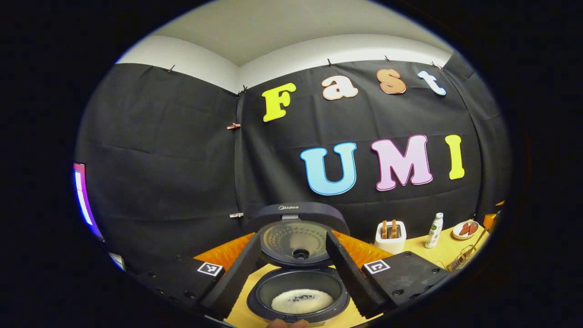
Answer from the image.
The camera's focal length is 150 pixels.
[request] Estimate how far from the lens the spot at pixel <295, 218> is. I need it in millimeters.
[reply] It's about 257 mm away.
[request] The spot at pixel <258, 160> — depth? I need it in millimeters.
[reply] Around 980 mm.
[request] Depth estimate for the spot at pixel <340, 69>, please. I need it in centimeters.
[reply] It's 82.3 cm away.
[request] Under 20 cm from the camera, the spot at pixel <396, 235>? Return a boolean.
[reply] false
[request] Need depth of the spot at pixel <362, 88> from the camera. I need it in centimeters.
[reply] I'd estimate 74.6 cm.
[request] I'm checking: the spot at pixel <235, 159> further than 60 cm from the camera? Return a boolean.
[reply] true
